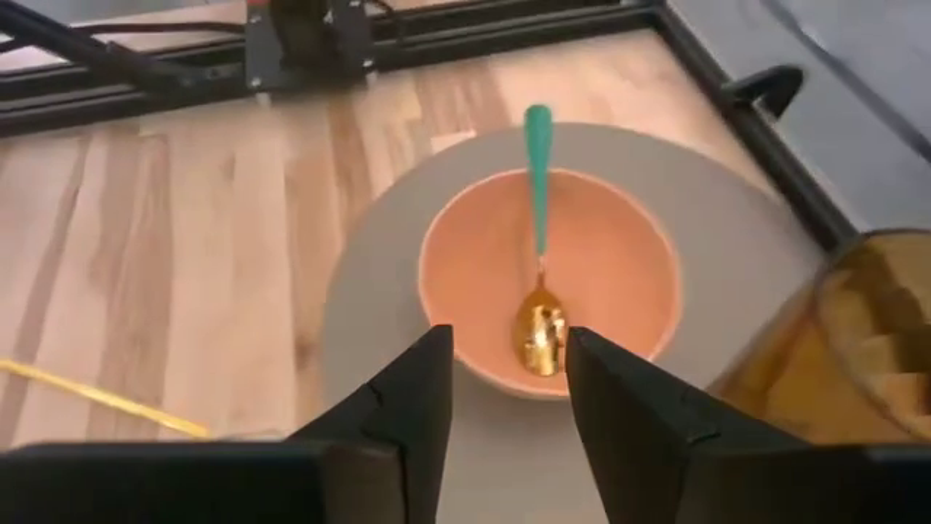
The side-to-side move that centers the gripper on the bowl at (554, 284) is 2 inches right.
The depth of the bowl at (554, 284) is 13 inches.
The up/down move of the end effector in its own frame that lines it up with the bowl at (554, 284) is 3 inches down.
